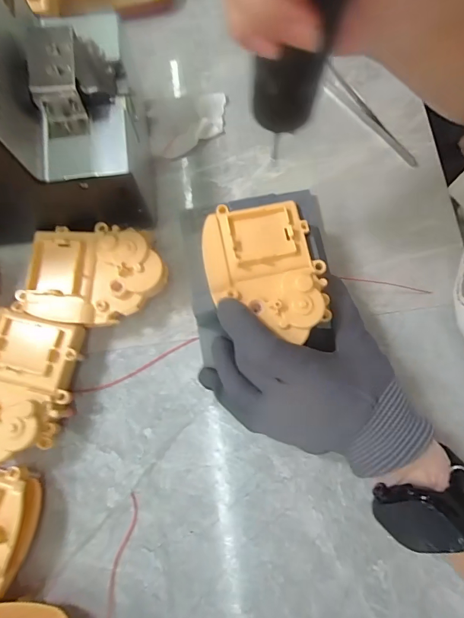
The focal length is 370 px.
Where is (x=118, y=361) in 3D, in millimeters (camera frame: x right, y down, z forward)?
(-87, 40, 282)

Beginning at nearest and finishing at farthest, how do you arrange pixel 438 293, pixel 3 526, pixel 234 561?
1. pixel 3 526
2. pixel 234 561
3. pixel 438 293

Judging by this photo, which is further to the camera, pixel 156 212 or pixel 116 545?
pixel 156 212

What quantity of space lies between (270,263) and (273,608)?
23.3 cm

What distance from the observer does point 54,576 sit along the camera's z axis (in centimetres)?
25.3

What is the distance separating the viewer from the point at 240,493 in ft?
0.86

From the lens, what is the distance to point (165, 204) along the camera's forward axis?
307mm

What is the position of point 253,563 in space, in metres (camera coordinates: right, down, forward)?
(0.014, 0.175, 0.253)

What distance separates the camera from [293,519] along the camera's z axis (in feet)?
0.84

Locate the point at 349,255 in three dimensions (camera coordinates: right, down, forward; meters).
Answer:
(0.096, -0.044, 0.299)

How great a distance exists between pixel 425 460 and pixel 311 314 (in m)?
0.11

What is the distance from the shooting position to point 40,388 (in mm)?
247

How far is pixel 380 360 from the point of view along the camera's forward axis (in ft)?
0.76

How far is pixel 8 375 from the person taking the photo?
0.25 metres

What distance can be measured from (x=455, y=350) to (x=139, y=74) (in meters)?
0.35

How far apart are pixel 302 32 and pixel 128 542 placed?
1.003 ft

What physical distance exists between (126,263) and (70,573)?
0.22m

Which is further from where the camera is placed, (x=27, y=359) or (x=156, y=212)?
(x=156, y=212)

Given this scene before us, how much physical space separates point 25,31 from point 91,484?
0.29 meters

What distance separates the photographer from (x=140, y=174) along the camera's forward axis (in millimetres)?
310

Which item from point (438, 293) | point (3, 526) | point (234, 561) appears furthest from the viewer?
point (438, 293)

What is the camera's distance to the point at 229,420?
0.27m
